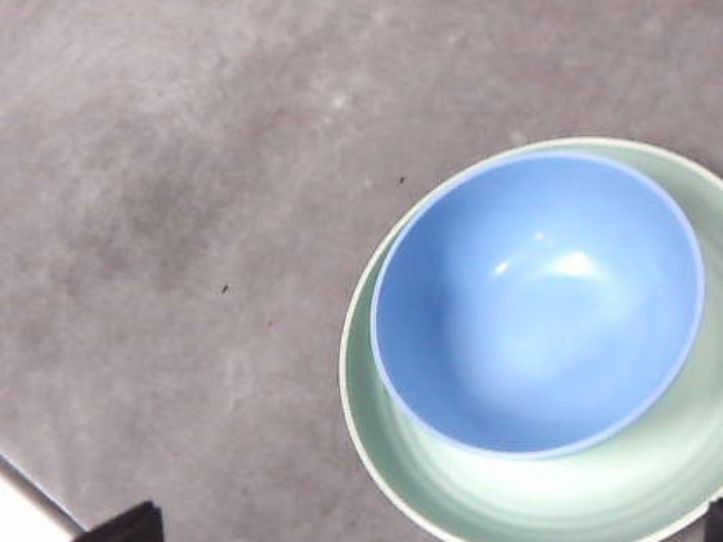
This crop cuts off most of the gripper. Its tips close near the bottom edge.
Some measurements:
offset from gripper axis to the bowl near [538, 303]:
4.9 cm to the right, 3.7 cm down.
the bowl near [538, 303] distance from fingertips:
24.0 cm.
